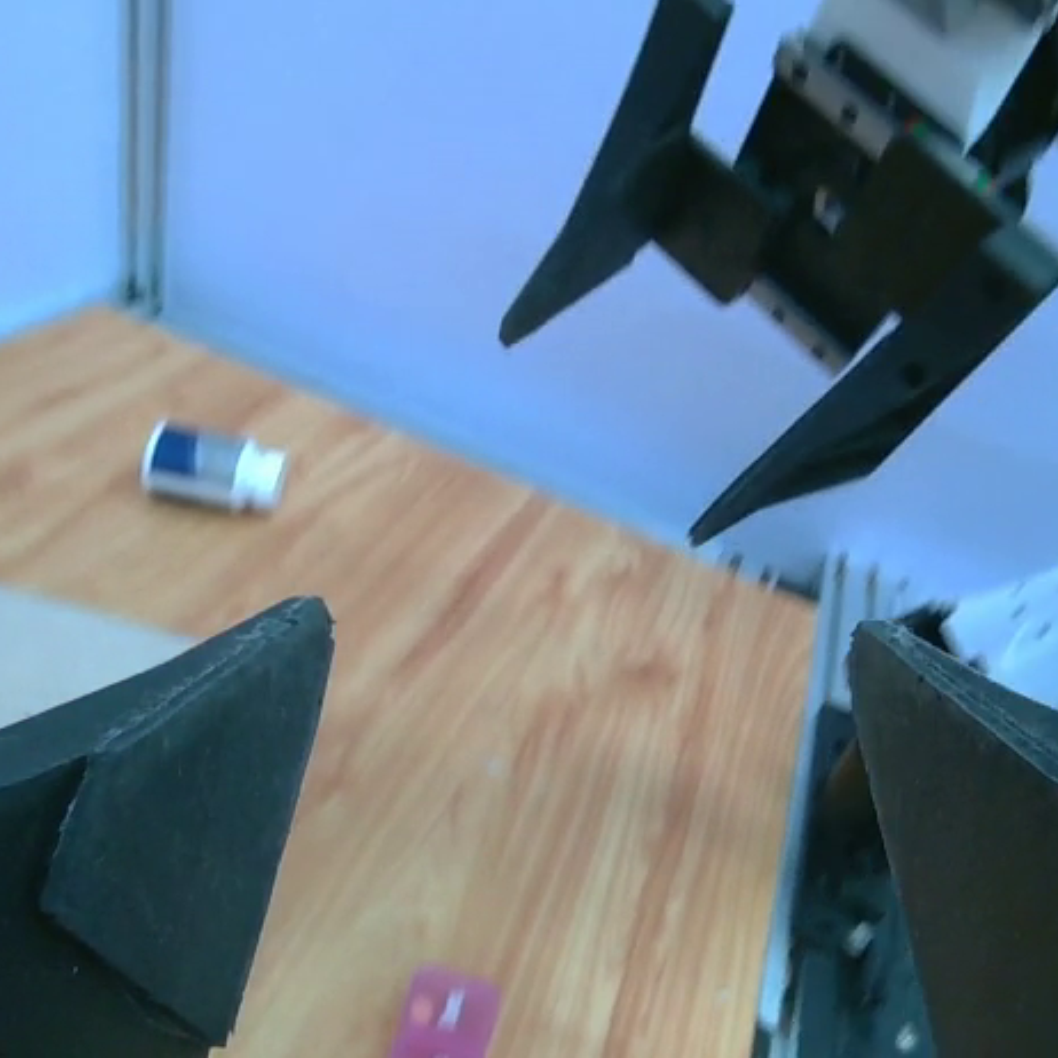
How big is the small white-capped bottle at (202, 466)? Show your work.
True size: about 9.1 cm
Edge pixels: (145, 455), (282, 483)
Size in the image = sqrt((282 - 145)^2 + (483 - 455)^2) = 140 px
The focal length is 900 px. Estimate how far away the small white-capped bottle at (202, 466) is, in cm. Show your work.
Depth = focal length * true size / size in the image = 900 * 9.1 / 140 = 58.5 cm
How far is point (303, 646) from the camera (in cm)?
13.8
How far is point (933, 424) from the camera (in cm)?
75.0
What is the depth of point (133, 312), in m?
0.898
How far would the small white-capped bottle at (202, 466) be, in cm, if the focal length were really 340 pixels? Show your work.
Depth = focal length * true size / size in the image = 340 * 9.1 / 140 = 22.1 cm
